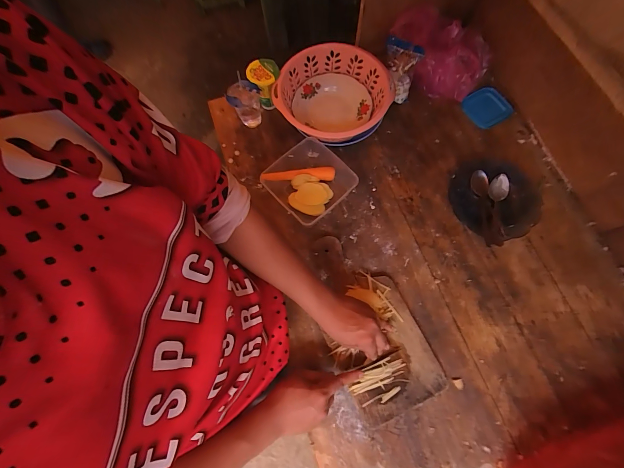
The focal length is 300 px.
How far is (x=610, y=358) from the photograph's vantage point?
0.549 m

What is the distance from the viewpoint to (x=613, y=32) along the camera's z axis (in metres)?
0.251

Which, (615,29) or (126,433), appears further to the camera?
(615,29)

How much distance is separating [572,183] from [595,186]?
1.71 inches

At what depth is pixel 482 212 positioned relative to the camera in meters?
0.624

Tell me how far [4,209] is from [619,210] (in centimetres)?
85.3

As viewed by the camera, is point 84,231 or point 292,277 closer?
point 84,231

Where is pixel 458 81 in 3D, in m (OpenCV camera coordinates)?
(0.317, -0.328, 0.647)

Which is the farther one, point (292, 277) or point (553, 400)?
point (553, 400)

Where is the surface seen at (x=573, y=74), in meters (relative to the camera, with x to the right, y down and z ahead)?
(0.496, -0.302, 0.569)

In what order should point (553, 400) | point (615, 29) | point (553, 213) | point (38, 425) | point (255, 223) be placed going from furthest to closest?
point (553, 213), point (553, 400), point (255, 223), point (615, 29), point (38, 425)

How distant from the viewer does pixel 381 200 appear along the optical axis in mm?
650

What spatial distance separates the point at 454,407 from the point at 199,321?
0.488 m

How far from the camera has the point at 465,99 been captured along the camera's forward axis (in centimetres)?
70.3

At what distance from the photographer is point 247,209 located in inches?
15.15

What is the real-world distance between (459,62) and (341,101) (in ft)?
0.884

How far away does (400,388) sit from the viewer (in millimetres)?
532

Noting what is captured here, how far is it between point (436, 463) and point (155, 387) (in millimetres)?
501

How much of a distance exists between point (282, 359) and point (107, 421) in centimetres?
29.8

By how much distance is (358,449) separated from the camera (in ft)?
1.687

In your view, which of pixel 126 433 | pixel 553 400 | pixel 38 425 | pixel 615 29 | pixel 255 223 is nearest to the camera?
pixel 38 425

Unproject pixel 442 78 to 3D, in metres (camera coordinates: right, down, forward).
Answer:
(0.298, -0.356, 0.685)

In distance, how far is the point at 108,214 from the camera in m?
0.210
